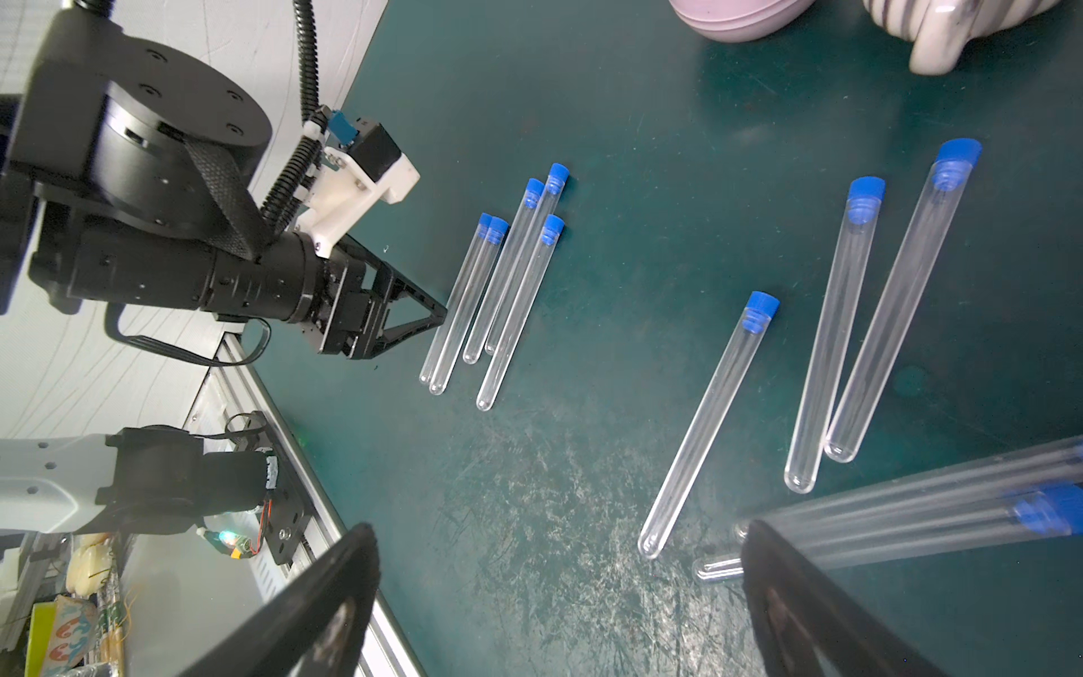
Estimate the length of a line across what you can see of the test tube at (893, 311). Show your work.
Physical size: about 17.0 cm
Endpoints: (833, 459), (965, 138)
Apparent size = sqrt((965 - 833)^2 + (459 - 138)^2) = 347 px
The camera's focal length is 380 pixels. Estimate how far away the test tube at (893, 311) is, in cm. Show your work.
Distance from the camera = focal length * physical size / apparent size = 380 * 17.0 / 347 = 18.6 cm
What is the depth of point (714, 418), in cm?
23.2
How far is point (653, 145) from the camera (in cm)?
29.9
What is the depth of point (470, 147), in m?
0.416
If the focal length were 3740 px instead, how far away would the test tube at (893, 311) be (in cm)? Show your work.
Distance from the camera = focal length * physical size / apparent size = 3740 * 17.0 / 347 = 183.2 cm
